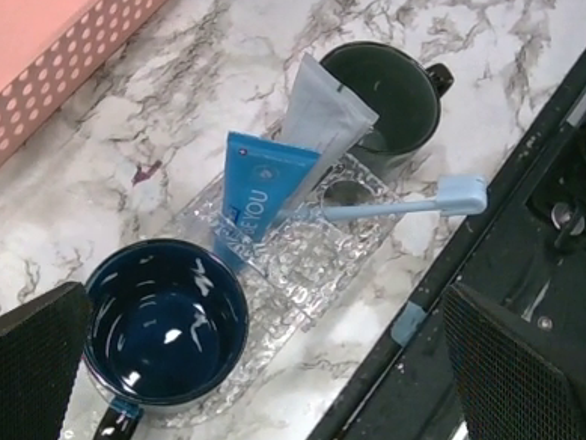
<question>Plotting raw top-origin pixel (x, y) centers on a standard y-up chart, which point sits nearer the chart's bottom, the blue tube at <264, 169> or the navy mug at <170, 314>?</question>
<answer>The blue tube.</answer>
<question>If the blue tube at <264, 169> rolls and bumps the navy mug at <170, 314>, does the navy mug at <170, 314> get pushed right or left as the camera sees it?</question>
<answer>Left.</answer>
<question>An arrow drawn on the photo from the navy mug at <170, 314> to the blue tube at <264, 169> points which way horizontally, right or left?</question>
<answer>Right.</answer>
